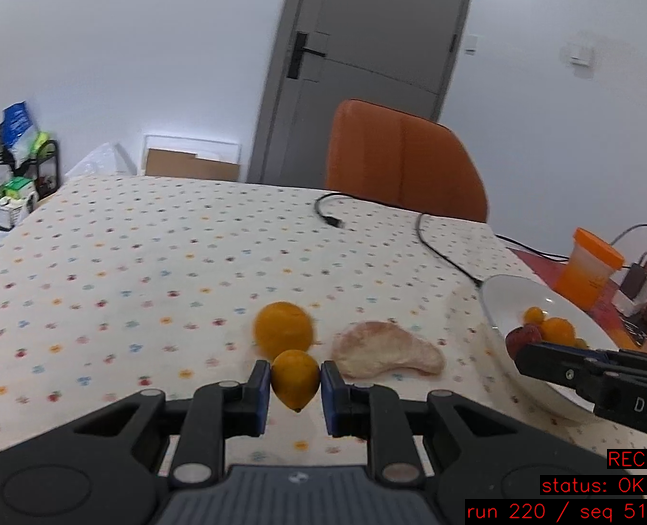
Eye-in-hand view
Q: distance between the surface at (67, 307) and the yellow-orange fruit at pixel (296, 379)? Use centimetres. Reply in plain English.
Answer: The yellow-orange fruit at pixel (296, 379) lies at a distance from the surface at (67, 307) of about 18.9 cm.
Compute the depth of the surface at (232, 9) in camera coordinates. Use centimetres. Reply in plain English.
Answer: From where the picture was taken, the surface at (232, 9) is about 126.3 cm away.
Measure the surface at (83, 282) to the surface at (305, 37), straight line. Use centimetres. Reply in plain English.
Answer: From the surface at (83, 282) to the surface at (305, 37) it is 156.1 cm.
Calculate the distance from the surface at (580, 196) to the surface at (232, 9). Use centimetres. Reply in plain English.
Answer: A string stretched from the surface at (580, 196) to the surface at (232, 9) would measure 155.0 cm.
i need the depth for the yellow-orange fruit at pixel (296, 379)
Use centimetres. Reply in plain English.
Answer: The camera is separated from the yellow-orange fruit at pixel (296, 379) by 13.0 cm.
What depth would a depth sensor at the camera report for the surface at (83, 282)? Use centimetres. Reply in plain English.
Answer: The estimated depth of the surface at (83, 282) from the camera is 23.3 cm.
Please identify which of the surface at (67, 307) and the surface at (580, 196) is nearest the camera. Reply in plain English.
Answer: In the comparison between the surface at (67, 307) and the surface at (580, 196), the closer to the camera is the surface at (67, 307).
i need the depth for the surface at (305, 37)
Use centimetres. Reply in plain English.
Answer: The camera is separated from the surface at (305, 37) by 139.0 cm.
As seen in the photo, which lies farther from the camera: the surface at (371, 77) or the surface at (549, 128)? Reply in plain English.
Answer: As for the surface at (371, 77) and the surface at (549, 128), the farther away is the surface at (371, 77).
